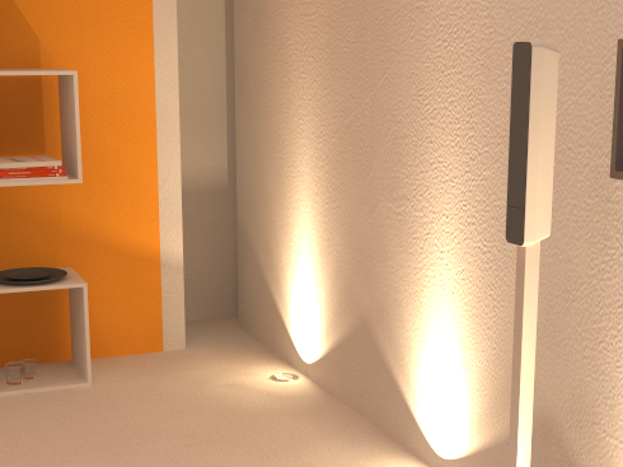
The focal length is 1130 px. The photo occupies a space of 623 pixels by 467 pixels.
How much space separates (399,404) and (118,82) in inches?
73.2

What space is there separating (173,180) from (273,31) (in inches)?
29.7

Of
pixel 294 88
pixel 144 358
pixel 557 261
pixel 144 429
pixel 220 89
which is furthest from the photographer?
pixel 220 89

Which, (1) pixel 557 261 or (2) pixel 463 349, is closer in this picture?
(1) pixel 557 261

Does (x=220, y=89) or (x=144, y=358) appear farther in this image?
(x=220, y=89)

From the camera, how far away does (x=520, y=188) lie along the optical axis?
252 centimetres

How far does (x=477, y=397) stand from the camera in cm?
325

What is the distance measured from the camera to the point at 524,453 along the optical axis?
8.66ft

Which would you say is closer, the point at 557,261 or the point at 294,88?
the point at 557,261

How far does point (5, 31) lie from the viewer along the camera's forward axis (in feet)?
14.7

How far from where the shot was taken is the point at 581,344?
2.75 meters

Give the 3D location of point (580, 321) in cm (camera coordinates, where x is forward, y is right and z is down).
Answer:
(275, 66, 22)

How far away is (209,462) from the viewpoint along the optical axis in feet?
11.8

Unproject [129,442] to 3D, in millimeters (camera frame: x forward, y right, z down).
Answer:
(3777, -617, 705)

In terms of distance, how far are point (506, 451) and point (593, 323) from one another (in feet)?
1.89

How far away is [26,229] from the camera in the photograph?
182 inches

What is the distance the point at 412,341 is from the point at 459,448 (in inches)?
16.2

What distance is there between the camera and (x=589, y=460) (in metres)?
2.74

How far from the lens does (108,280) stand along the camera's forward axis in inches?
188

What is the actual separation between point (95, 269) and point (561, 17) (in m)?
2.59

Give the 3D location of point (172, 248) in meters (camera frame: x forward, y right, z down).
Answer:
(4.86, -0.60, 0.07)

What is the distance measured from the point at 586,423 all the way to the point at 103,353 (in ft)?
8.52

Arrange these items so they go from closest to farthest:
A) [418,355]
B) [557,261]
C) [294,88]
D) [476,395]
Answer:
1. [557,261]
2. [476,395]
3. [418,355]
4. [294,88]
